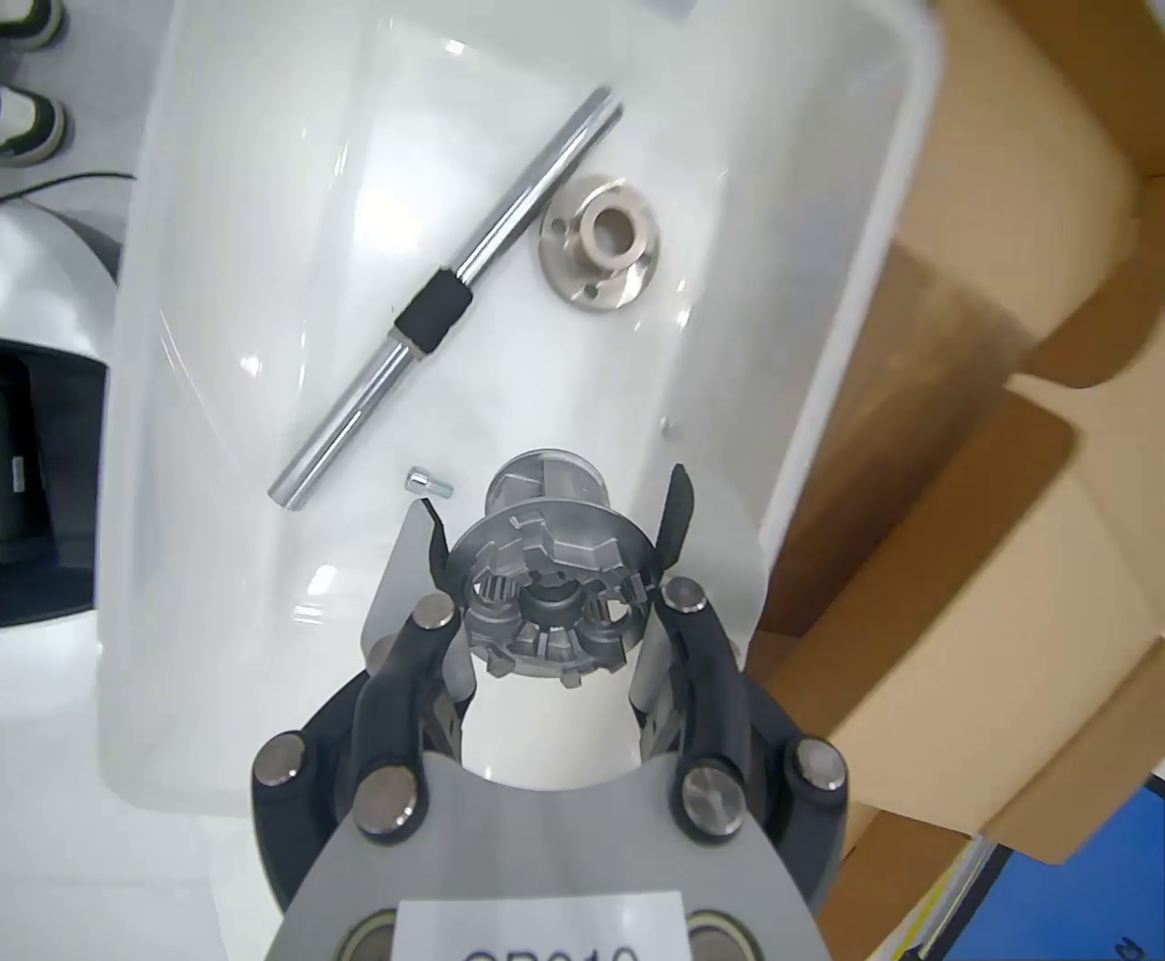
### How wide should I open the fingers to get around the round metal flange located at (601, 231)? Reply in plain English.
0.057m

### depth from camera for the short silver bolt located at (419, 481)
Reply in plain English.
0.214m, roughly.

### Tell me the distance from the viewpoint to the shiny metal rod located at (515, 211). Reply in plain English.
The shiny metal rod located at (515, 211) sits about 0.191m away.

